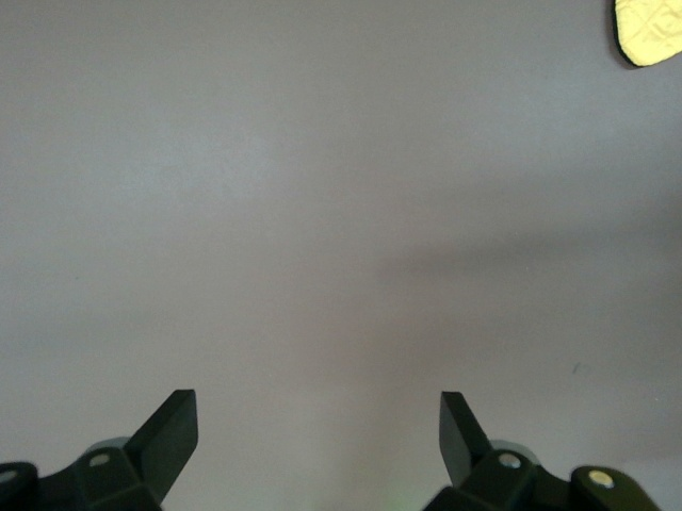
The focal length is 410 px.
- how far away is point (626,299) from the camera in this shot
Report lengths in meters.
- around 0.60 meters
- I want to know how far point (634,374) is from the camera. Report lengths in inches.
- around 25 inches
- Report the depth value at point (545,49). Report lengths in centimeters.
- around 53 centimeters
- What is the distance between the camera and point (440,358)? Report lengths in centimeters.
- around 62 centimeters
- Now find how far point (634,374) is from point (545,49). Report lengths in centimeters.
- around 49 centimeters
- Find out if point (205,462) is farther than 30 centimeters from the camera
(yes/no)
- yes
